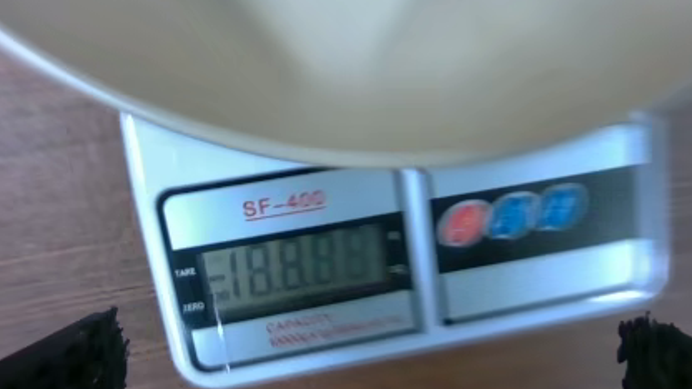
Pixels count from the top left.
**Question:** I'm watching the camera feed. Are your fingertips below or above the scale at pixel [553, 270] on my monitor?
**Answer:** Below.

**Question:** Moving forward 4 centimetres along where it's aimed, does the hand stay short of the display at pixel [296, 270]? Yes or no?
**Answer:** Yes.

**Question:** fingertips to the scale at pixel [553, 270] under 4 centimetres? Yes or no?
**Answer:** No.

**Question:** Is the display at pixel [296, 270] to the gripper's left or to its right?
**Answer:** Left.

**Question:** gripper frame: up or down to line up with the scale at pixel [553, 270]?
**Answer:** Down.

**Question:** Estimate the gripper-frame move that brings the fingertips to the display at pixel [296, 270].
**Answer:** Left 2.5 centimetres, down 2.4 centimetres and forward 5.2 centimetres.

